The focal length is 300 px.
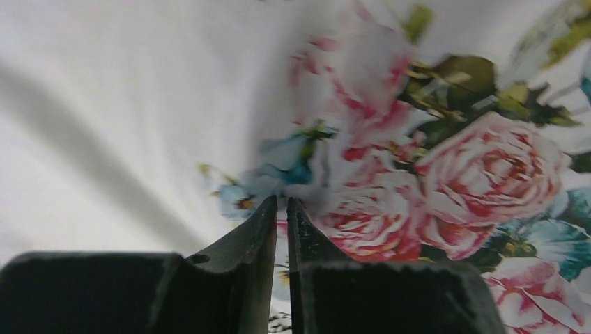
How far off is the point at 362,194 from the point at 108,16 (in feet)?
0.426

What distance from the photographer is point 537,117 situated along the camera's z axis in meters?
0.114

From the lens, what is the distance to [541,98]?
11.0cm

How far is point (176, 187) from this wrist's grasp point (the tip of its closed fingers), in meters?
0.054

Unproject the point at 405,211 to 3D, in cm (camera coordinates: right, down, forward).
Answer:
(5.4, 2.1, 14.5)

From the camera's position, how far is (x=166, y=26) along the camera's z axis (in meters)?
0.115

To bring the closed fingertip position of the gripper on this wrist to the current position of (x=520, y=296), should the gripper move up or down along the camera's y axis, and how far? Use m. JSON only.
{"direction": "down", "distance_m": 0.050}

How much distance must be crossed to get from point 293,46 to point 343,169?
5.7 cm

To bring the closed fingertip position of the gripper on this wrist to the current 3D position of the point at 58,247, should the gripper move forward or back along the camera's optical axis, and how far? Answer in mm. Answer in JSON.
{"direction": "forward", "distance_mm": 44}

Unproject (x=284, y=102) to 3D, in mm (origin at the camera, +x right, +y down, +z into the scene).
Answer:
(-4, -27, 124)

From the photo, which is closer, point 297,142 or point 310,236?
point 310,236

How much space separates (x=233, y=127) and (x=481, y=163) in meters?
0.108

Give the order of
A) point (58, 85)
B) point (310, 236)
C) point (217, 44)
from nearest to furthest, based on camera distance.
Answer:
point (310, 236) → point (217, 44) → point (58, 85)

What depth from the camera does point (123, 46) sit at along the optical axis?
0.121 metres

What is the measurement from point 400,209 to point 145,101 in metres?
0.128

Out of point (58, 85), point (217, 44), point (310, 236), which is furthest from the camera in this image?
point (58, 85)

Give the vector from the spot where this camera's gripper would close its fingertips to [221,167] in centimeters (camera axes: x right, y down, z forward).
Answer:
(-2.8, -1.8, -0.7)

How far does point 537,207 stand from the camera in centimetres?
13.4

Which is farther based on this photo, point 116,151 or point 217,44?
point 116,151

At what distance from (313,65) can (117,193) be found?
0.123 metres

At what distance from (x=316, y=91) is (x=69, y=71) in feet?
0.358

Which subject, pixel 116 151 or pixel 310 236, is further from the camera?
pixel 116 151

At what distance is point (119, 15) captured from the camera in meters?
0.115

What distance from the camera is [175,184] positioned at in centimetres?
15.1

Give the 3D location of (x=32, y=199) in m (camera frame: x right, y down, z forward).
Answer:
(-0.155, 0.018, 0.175)

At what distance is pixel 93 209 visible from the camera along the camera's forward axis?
0.169 metres

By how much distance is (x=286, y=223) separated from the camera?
15.5 cm
